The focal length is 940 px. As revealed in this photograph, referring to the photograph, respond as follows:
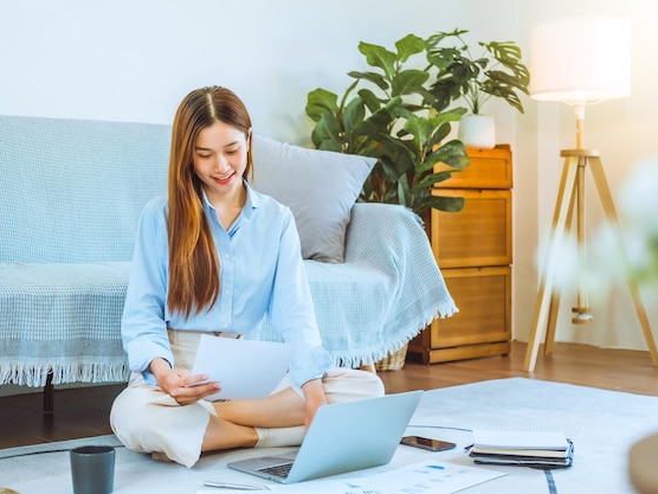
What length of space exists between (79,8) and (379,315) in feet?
4.66

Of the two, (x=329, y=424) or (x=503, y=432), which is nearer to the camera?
(x=329, y=424)

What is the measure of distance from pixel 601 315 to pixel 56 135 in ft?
8.09

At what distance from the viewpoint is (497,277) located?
3.84 m

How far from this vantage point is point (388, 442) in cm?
187

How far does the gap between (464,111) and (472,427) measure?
1778 mm

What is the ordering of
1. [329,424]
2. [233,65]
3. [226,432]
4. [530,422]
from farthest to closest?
[233,65] > [530,422] > [226,432] > [329,424]

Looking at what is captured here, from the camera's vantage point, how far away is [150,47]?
10.7 feet

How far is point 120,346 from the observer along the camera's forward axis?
7.24 ft

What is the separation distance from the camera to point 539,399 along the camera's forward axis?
108 inches

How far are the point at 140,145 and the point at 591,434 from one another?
5.16ft

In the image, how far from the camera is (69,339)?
2136 mm

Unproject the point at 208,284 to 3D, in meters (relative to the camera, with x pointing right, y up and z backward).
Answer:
(-0.26, -0.08, -2.01)

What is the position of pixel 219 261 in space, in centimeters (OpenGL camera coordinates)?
(-24, -3, -205)

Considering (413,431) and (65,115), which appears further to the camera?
(65,115)

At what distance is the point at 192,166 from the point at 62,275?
463mm

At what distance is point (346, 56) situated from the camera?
12.6 ft

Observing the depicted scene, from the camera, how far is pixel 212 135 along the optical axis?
1989mm

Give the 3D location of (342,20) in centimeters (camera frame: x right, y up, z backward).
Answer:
(6, 93, -384)

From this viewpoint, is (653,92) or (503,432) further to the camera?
(653,92)

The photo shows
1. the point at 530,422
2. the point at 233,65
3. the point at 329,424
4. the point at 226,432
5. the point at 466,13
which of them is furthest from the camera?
the point at 466,13

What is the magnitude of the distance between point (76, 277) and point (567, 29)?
2073 mm

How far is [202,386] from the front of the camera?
5.81ft
